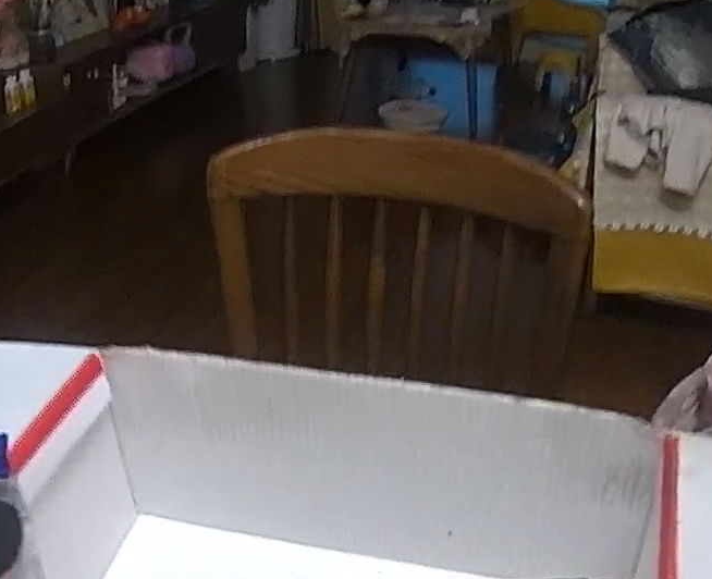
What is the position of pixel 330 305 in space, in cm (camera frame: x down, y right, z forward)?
(1.9, -3.2, 101.4)

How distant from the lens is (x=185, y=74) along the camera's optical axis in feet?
12.842

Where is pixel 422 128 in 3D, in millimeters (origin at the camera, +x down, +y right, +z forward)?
(-623, 242, 3093)

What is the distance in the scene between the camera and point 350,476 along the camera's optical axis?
380 mm

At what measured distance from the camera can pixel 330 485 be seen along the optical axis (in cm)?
38.7

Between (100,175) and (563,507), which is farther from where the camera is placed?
(100,175)

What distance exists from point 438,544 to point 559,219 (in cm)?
52.7

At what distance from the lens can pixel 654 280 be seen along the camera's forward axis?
72.02 inches

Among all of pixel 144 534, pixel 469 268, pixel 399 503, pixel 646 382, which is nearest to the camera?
pixel 399 503

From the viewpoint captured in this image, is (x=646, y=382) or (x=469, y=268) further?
(x=646, y=382)

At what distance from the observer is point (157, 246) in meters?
2.535

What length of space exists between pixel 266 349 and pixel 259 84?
3452 mm

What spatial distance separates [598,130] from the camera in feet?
5.691

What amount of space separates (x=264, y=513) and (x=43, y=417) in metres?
0.128

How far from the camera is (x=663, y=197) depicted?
174.0cm

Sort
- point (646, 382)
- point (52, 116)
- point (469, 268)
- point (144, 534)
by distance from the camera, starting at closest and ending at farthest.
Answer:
1. point (144, 534)
2. point (469, 268)
3. point (646, 382)
4. point (52, 116)

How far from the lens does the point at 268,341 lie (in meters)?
1.063

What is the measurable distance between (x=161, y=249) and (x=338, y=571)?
2.224 meters

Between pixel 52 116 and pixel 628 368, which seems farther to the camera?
pixel 52 116

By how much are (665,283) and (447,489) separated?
161.5 centimetres

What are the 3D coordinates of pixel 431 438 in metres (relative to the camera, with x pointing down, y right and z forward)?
(0.066, 0.033, 0.357)

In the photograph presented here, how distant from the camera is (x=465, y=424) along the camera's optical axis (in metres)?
0.348

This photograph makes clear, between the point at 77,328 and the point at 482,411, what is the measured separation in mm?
1950
